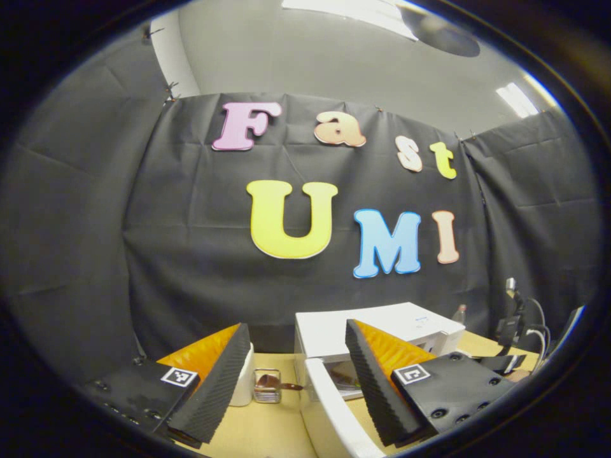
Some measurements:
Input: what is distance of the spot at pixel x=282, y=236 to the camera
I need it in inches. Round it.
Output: Approx. 28 inches.
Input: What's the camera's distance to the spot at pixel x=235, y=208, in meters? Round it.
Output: Approx. 0.70 meters.
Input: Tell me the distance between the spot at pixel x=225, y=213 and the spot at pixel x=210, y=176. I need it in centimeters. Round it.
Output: Approx. 19 centimeters.
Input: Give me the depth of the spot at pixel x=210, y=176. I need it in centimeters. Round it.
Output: Approx. 71 centimeters.
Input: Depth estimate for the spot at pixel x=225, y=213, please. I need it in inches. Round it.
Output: Approx. 27 inches.
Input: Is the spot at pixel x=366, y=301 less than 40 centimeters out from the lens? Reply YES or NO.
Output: NO.
